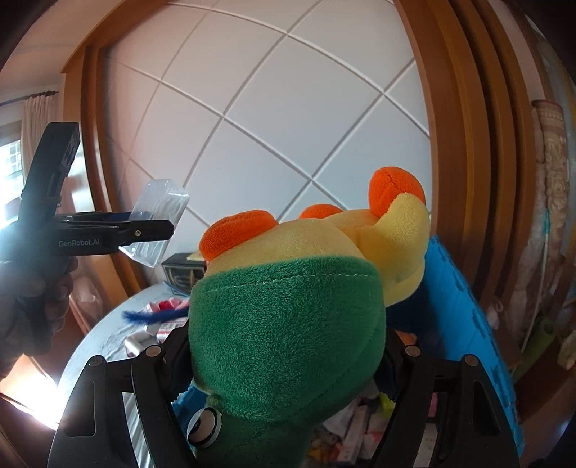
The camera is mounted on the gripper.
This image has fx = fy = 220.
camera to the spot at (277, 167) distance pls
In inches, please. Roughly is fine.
around 31 in

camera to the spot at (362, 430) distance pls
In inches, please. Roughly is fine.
around 11 in

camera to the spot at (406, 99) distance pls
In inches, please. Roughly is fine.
around 23 in

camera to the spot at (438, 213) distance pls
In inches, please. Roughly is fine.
around 25 in

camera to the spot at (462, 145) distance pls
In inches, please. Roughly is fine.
around 20 in

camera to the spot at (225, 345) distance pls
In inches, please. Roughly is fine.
around 3 in

